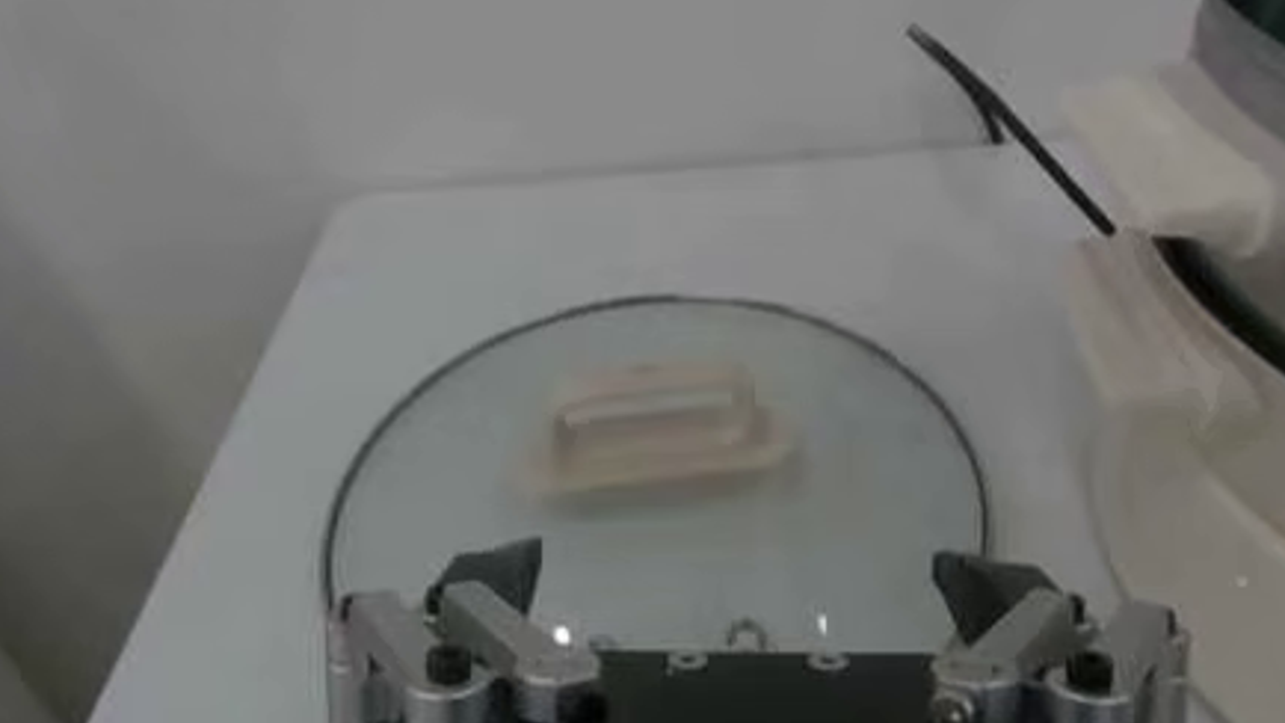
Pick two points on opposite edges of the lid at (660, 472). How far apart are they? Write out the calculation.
Physical span ≈ 28.1 cm
Opposite edges: (352, 466), (982, 479)
Span in pixels = sqrt((982 - 352)^2 + (479 - 466)^2) = 630 px
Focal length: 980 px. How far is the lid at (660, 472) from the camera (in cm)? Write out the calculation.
Depth = focal length * physical span / span in pixels = 980 * 28.1 / 630 = 43.7 cm
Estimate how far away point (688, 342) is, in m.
0.50
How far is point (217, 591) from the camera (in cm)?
39.9
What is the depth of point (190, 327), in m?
0.70
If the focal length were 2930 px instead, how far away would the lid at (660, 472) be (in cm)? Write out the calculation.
Depth = focal length * physical span / span in pixels = 2930 * 28.1 / 630 = 130.7 cm
